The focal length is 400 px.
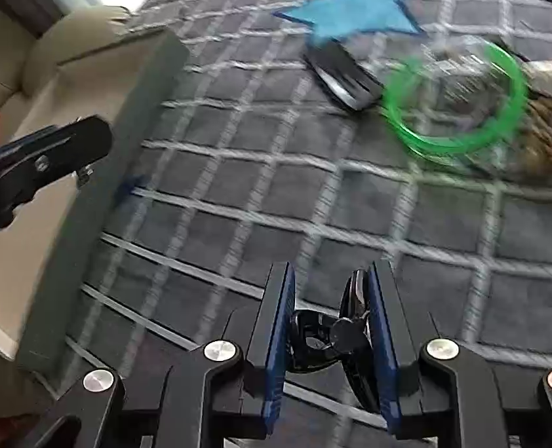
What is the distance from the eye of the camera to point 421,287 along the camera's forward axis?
6.62 inches

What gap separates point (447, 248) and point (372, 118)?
0.09m

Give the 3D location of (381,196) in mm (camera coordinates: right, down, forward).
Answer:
(52, -13, 196)

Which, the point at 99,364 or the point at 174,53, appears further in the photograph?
the point at 174,53

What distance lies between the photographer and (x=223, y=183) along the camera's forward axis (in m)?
0.24

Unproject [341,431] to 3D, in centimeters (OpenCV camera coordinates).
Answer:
(2.5, 9.0, 15.5)

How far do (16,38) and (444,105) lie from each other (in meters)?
1.22

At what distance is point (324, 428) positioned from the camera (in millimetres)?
159

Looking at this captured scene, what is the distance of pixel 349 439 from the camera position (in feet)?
0.50

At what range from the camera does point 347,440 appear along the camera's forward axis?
6.01 inches

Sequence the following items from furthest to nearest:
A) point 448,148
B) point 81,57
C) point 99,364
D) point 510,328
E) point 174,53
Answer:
point 81,57, point 174,53, point 99,364, point 448,148, point 510,328

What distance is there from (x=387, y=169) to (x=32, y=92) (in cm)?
83.9

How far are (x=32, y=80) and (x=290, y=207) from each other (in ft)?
2.70

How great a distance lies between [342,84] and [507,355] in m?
0.18

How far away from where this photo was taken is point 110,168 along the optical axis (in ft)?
0.89

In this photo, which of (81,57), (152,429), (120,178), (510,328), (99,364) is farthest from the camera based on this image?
(81,57)

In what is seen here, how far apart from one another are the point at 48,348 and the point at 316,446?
184 millimetres

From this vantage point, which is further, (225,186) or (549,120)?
(225,186)

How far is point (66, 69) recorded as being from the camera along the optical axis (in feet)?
1.31

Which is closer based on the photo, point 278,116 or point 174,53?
point 278,116

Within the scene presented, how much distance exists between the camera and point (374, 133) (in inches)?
8.42

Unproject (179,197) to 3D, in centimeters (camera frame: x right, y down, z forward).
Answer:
(-6.2, -1.6, 25.5)

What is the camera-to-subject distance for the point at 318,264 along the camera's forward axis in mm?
194
